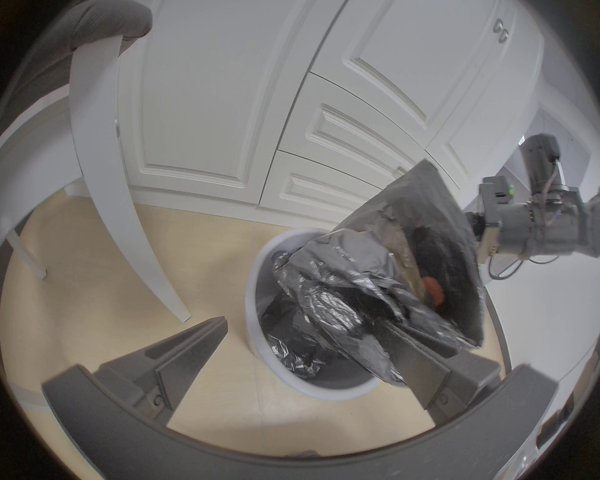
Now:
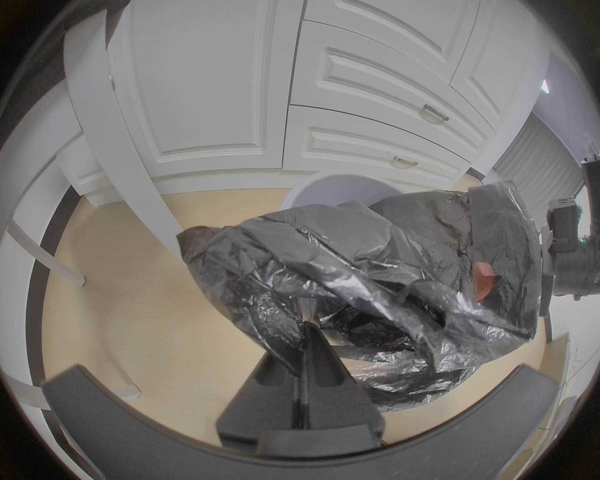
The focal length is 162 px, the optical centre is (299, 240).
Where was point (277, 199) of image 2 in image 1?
[248, 232]
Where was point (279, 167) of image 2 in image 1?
[256, 202]
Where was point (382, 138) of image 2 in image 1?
[354, 191]
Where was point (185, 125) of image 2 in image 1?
[176, 145]
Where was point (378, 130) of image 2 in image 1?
[352, 184]
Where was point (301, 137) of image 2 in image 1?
[282, 180]
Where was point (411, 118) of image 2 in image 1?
[383, 177]
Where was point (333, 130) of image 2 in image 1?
[311, 179]
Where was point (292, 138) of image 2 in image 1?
[273, 179]
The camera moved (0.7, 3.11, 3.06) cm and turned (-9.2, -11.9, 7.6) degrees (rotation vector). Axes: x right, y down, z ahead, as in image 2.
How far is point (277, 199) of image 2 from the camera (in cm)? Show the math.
Same point in image 1: (248, 232)
Lens distortion: small
Without the rotation = (248, 232) rotated by (9.2, 11.9, -7.6) degrees = (280, 211)
Disparity in y = 211 - 199 = 12 px
Pixels from centre = 211 - 240 = -29 px
Depth = (focal length · move down - pixels from centre · move ahead) / disparity = (162 · 3.11 - (-29) · 3.06) / 12 = (503.82 - (-88.74)) / 12 = 592.56 / 12 = 49.4 cm
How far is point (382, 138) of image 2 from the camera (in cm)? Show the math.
Same point in image 1: (354, 191)
Lens distortion: too large to triangulate
Depth by eye ≈ 37.5 cm
